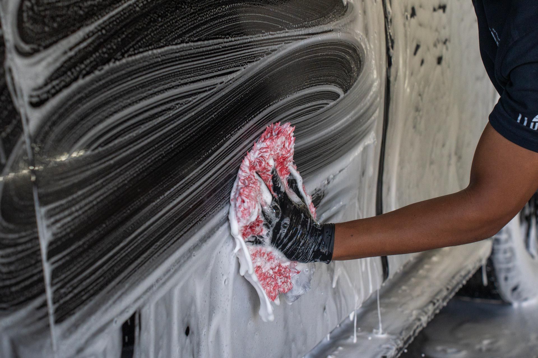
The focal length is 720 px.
Operator: how big is the red and white microfiber mitt lengthwise
Reply in plain English.
Robot: The span of the red and white microfiber mitt along its longest direction is 10 inches.
Operator: Now find how far the black rubber glove at (295,223) is from the red and white microfiber mitt at (251,218). Reply in plain English.
Robot: From the red and white microfiber mitt at (251,218) to the black rubber glove at (295,223) it is 3 inches.
